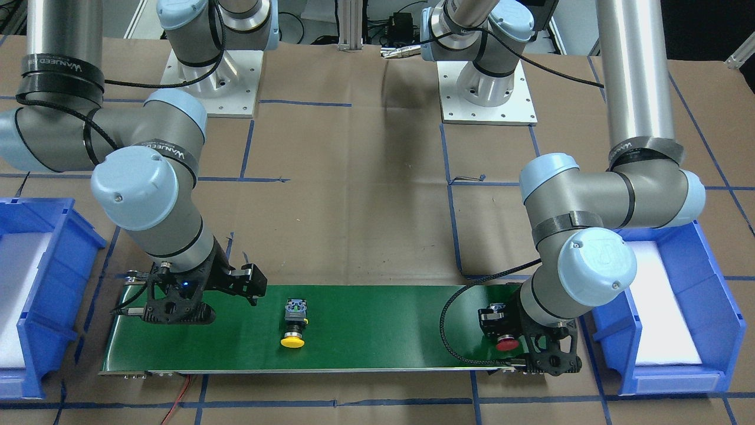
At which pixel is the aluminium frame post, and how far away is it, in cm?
(350, 12), 108.8 cm
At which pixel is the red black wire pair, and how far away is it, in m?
(188, 378), 0.734 m
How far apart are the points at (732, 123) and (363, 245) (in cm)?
108.8
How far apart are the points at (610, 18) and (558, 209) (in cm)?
28.0
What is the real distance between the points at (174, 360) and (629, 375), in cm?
78.1
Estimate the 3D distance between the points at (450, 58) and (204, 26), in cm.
55.8
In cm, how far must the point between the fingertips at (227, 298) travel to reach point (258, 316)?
8.6
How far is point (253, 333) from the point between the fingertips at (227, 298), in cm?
9.0
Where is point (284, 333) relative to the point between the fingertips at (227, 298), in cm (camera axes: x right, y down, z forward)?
8.2, 6.9, 4.6
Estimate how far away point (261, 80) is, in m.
1.12
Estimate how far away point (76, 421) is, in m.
0.70
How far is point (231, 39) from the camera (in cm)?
93.3
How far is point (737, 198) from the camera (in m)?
1.00
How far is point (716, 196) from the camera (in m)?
1.00
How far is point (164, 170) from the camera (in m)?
0.42
